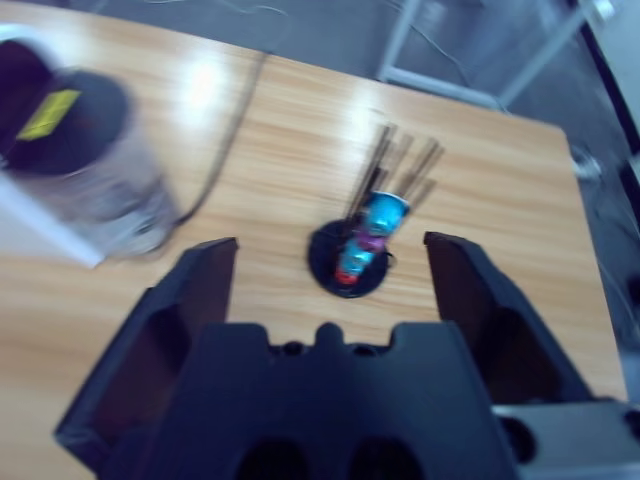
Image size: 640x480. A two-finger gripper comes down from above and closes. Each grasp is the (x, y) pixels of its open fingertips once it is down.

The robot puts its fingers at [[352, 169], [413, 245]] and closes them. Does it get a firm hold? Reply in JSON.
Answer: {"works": true}

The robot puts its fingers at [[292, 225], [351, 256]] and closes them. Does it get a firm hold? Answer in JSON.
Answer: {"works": false, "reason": "finger_hits_object"}

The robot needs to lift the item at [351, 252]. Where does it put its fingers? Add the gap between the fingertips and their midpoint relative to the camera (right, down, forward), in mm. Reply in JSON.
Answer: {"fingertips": [[349, 185], [414, 221]], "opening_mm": 65, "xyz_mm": [46, -44, 259]}

